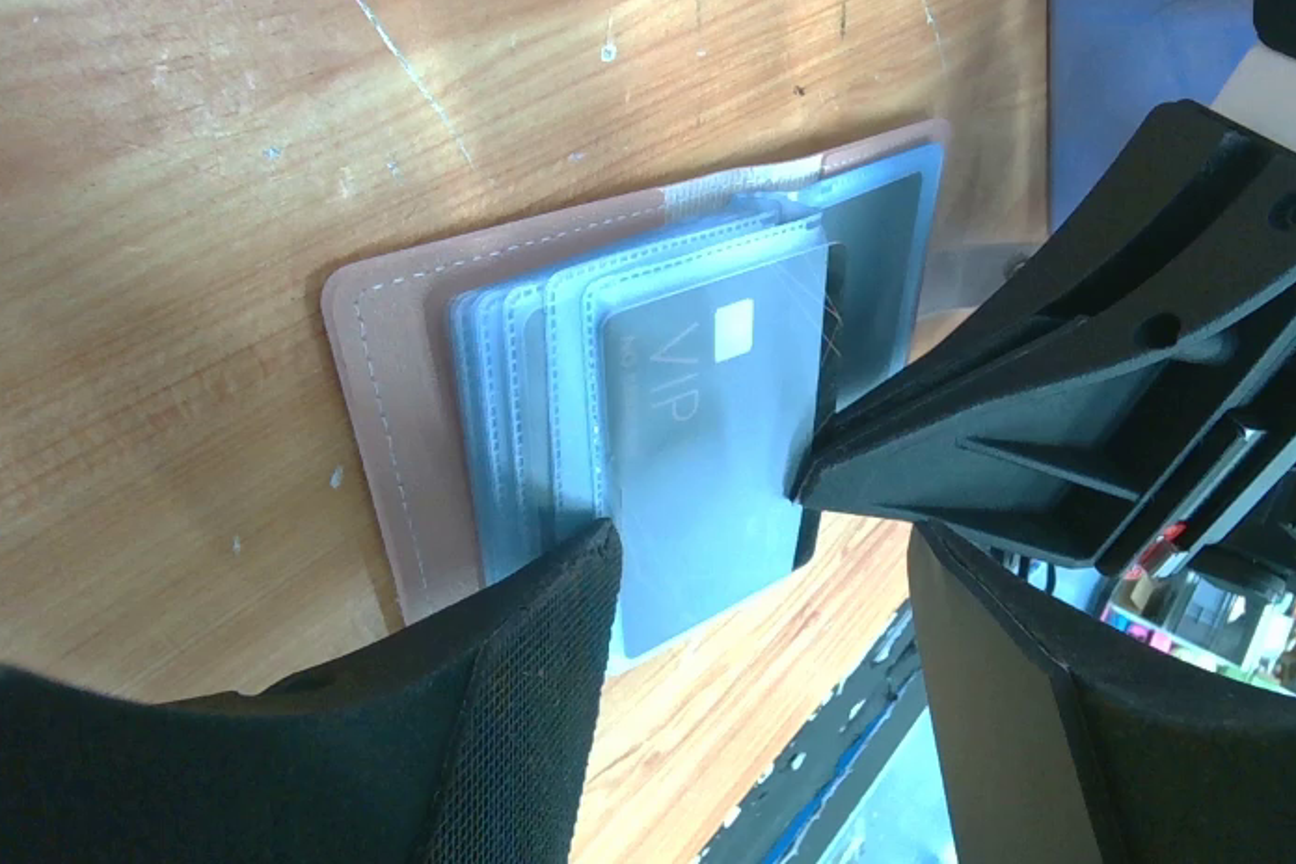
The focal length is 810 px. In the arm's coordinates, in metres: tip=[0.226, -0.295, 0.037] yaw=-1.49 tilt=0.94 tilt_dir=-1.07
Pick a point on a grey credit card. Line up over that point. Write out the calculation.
Grey credit card: at (702, 434)
Going straight down, the gripper lands at: (685, 488)
Gap right in the image: about 0.005 m
Gap up in the image: about 0.011 m
Image right, in the arm's axes = (cos(yaw), sin(yaw)) = (cos(-1.49), sin(-1.49)) = (0.081, -0.997)
Image up, in the arm's axes = (-sin(yaw), cos(yaw)) = (0.997, 0.081)
Move = gap right * image right + gap up * image up = 0.005 * (0.081, -0.997) + 0.011 * (0.997, 0.081) = (0.011, -0.004) m
New position = tip + move = (0.226, -0.295) + (0.011, -0.004) = (0.237, -0.299) m
Distance to move = sqrt(0.011^2 + (-0.004)^2) = 0.012 m
Lined up already (within 0.02 m)? 0.012 < 0.02, so yes
